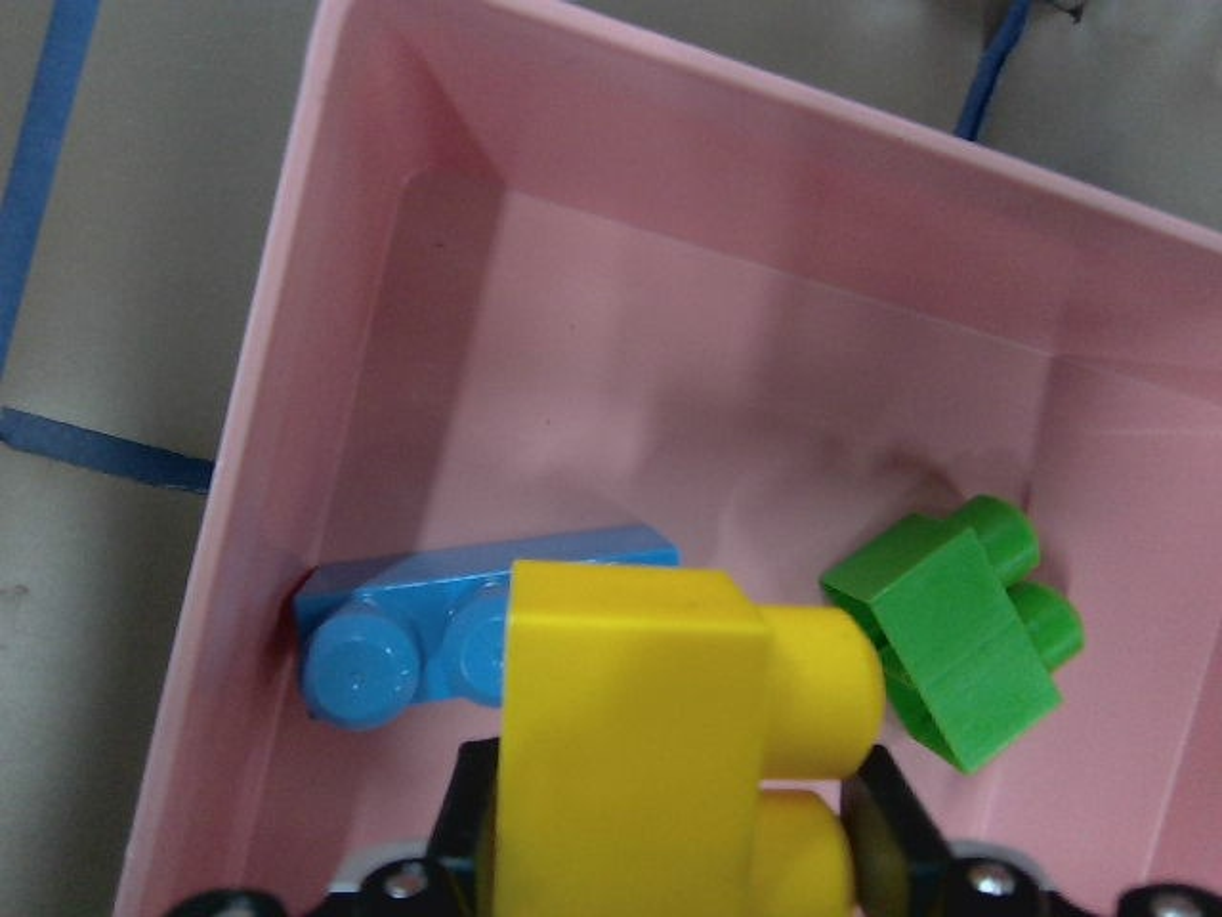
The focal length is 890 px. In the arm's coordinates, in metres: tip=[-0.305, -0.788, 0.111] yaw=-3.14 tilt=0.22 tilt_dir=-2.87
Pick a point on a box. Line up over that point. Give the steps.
Box: pixel (600, 276)
Spot straight below the gripper: (684, 779)
Error right in the picture ~ 0.006 m, after correcting for the viewing angle (in raw pixels, the point is left of the landing spot)
Error up in the picture ~ 0.106 m
Picture right, in the arm's axes = (cos(yaw), sin(yaw)) = (cos(-3.14), sin(-3.14)) = (-1.000, -0.002)
Picture up, in the arm's axes = (-sin(yaw), cos(yaw)) = (0.002, -1.000)
Move = error right * picture right + error up * picture up = 0.006 * (-1.000, -0.002) + 0.106 * (0.002, -1.000) = (-0.006, -0.106) m
Target = tip + move = (-0.305, -0.788) + (-0.006, -0.106) = (-0.311, -0.894) m
Length of the move = sqrt((-0.006)**2 + (-0.106)**2) = 0.106 m
Lined up to begin with (within 0.02 m)? 0.106 >= 0.02, so no
